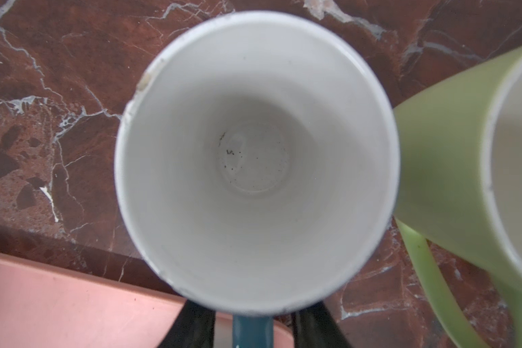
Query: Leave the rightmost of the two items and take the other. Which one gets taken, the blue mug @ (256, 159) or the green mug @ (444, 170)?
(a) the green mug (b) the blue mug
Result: b
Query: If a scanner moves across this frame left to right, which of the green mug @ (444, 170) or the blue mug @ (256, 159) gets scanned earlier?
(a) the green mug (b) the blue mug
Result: b
